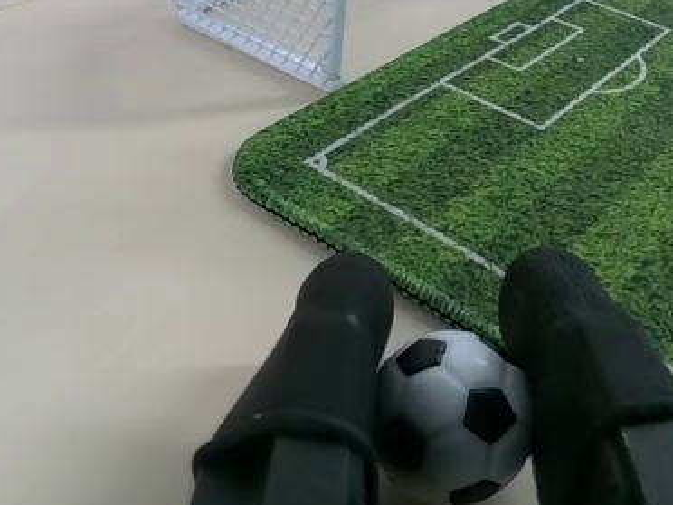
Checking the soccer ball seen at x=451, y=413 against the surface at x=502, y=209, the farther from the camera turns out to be the surface at x=502, y=209.
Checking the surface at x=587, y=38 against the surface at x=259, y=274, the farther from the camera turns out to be the surface at x=587, y=38.
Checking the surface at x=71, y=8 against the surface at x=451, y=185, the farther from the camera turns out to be the surface at x=71, y=8.
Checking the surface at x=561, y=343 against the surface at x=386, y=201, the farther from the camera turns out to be the surface at x=386, y=201.
